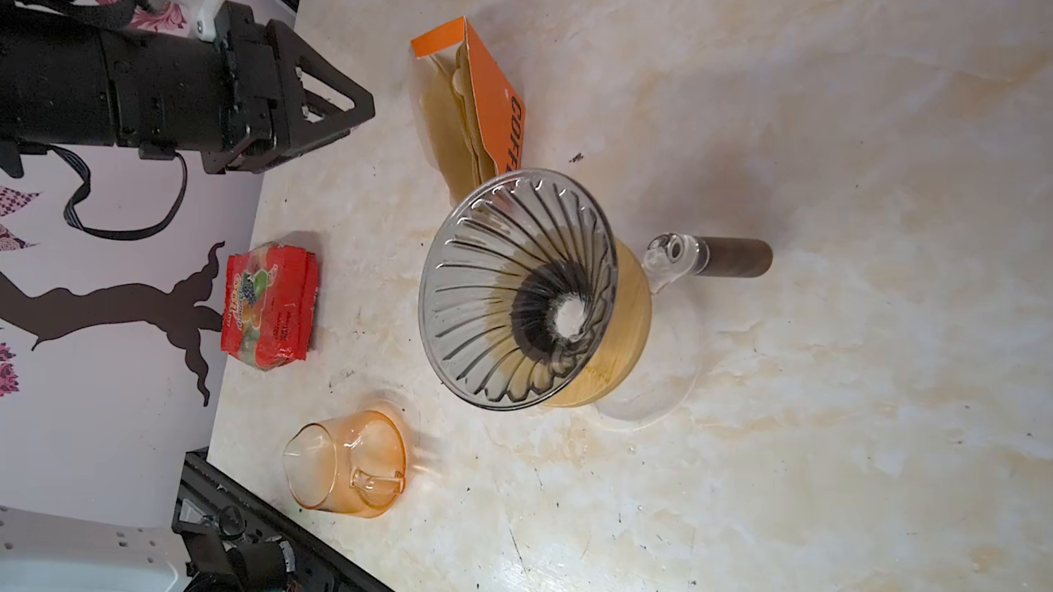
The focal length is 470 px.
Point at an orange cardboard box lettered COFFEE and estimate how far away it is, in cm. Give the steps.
Location: (466, 101)
Edge pixels: (419, 130), (508, 82)
Apparent size = √((508 − 419)² + (130 − 82)²) = 101 px
Physical size ≈ 8.8 cm
Distance = focal length × physical size / apparent size = 470 × 8.8 / 101 = 41.0 cm
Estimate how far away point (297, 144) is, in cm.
28.5
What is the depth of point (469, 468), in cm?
44.3
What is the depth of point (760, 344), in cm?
31.5
